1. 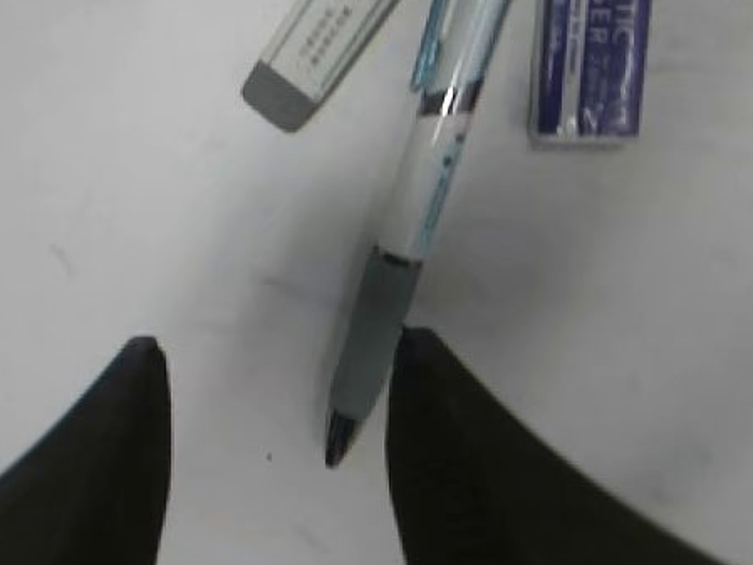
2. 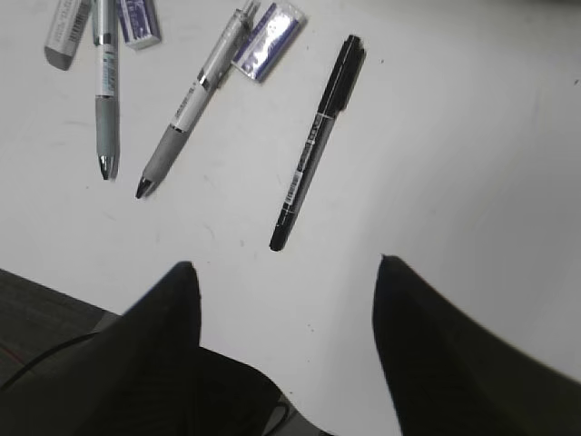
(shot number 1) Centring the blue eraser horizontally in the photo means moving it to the left.
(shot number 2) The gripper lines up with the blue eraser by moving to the left.
